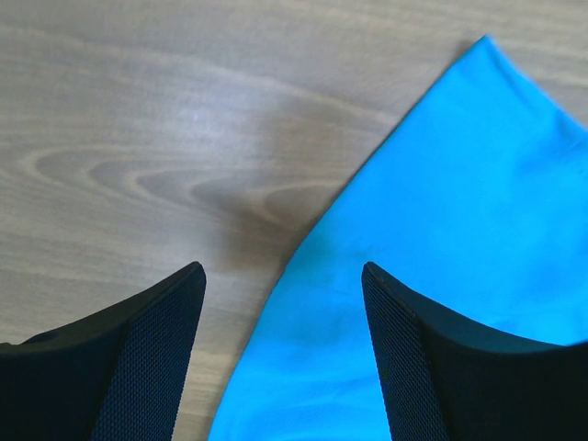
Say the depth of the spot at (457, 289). I'd estimate 18.9 centimeters.
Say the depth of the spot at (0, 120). I'd estimate 17.0 centimeters.
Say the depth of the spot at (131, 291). I'd estimate 19.1 centimeters.
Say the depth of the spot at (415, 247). I'd estimate 18.5 centimeters.
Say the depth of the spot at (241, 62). I'd estimate 16.5 centimeters.
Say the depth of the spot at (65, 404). I'd estimate 6.1 centimeters.
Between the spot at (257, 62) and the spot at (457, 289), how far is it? They're about 15.3 centimeters apart.
